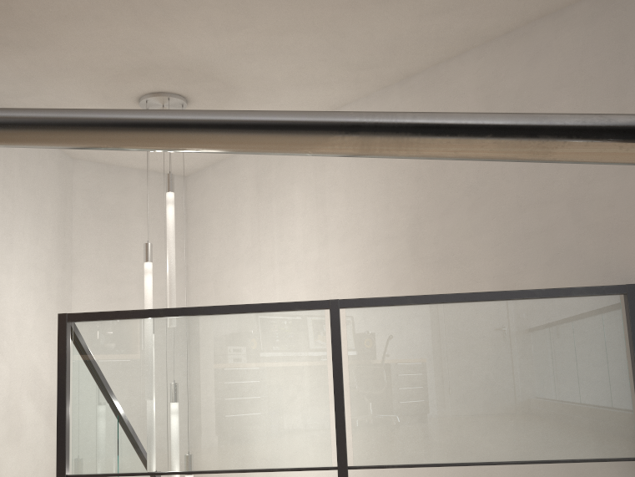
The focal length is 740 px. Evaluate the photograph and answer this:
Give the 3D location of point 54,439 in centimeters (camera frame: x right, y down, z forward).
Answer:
(-220, 168, 609)

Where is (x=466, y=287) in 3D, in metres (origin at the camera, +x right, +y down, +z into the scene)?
(0.97, 0.32, 4.86)

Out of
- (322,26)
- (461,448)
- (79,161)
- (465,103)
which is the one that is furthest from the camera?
(79,161)

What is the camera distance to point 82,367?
4078 mm

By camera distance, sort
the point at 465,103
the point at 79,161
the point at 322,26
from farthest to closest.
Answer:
the point at 79,161, the point at 465,103, the point at 322,26

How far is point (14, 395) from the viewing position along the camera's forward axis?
17.9 feet

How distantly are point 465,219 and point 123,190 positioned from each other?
3.67m

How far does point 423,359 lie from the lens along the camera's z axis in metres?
3.96

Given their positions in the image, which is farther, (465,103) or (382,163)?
(382,163)

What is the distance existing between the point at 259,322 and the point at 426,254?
5.12ft

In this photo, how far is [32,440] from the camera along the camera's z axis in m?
5.69

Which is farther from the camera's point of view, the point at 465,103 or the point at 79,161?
the point at 79,161

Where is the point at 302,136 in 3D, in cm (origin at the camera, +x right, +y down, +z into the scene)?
(0, -3, 24)

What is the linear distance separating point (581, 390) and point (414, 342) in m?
0.89

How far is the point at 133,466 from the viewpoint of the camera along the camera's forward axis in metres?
3.96

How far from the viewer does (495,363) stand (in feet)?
12.9

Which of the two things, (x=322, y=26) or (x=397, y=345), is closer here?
(x=397, y=345)

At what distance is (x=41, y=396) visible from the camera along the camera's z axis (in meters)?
5.89

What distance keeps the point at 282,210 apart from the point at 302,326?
2.49 metres

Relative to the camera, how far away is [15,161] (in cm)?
571

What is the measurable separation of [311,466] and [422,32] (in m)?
2.72

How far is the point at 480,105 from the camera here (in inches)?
193

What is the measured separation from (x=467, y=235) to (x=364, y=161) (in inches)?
45.8
